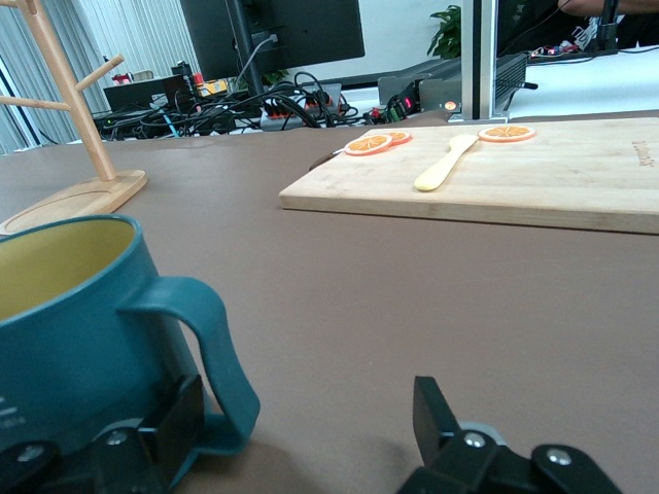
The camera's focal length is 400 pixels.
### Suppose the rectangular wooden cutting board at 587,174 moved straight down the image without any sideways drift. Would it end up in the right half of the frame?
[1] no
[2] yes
[2]

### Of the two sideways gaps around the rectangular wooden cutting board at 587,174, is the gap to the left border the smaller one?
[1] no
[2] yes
[1]

